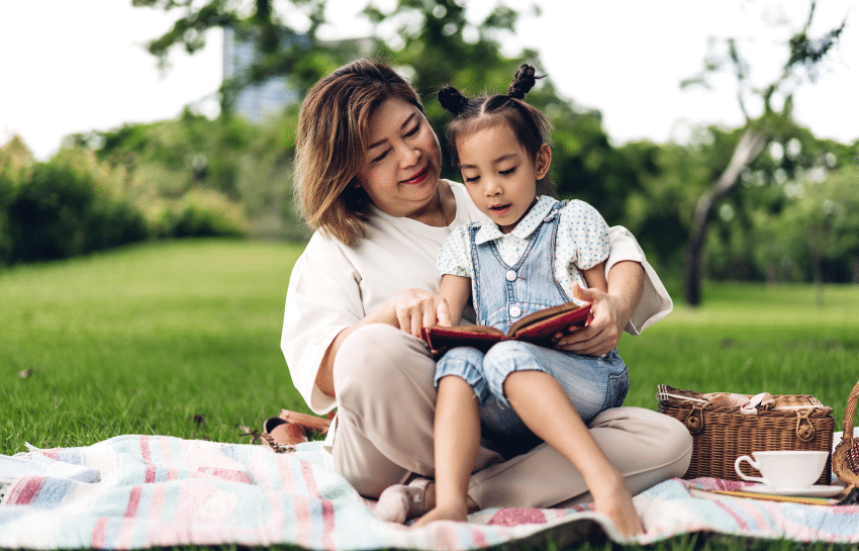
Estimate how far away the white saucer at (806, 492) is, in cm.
228.3
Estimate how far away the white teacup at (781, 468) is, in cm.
231.1
